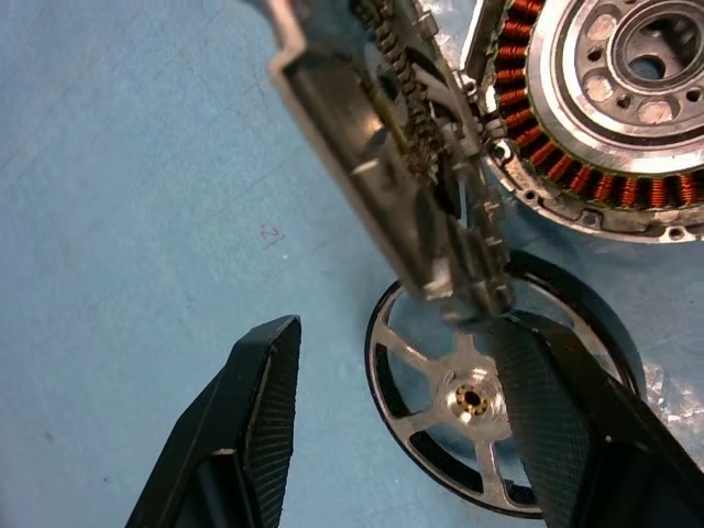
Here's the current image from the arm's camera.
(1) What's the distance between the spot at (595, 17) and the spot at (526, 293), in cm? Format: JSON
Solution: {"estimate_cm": 7.5}
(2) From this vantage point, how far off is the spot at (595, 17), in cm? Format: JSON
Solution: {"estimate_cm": 10.4}
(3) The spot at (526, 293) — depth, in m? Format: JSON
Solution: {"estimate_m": 0.131}
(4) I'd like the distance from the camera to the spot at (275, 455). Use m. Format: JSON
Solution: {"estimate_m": 0.077}
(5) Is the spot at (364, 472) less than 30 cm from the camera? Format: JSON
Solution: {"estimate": true}
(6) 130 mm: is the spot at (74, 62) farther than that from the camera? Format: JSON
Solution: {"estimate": true}
